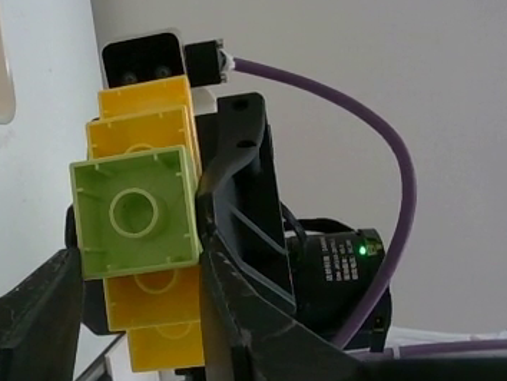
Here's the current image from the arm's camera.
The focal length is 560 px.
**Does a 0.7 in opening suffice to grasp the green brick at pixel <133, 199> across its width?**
no

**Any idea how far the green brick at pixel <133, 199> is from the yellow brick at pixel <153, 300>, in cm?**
3.5

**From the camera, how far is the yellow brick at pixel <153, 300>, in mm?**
171

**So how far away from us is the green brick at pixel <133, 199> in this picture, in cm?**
15.5

